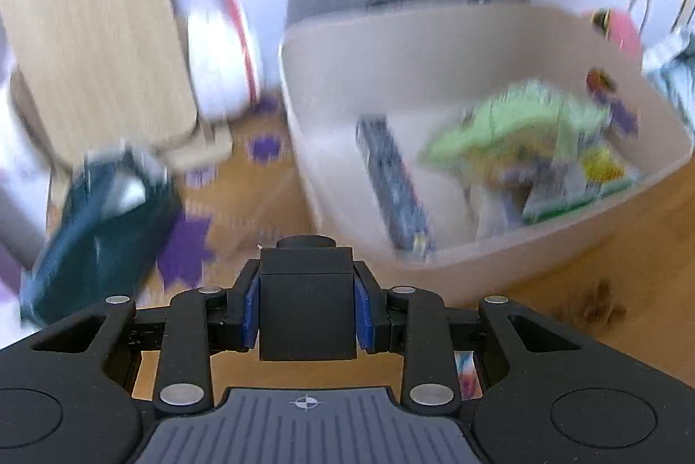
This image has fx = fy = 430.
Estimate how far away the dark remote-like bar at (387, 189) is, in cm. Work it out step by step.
Real size ~ 3.2 cm
Edges: (373, 194), (411, 181)
Apparent size = sqrt((411 - 373)**2 + (194 - 181)**2) = 40 px
Distance = focal length * real size / apparent size = 430 * 3.2 / 40 = 34.4 cm
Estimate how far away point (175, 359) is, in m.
0.071
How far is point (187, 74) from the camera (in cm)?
32.9
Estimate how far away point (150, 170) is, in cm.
30.6
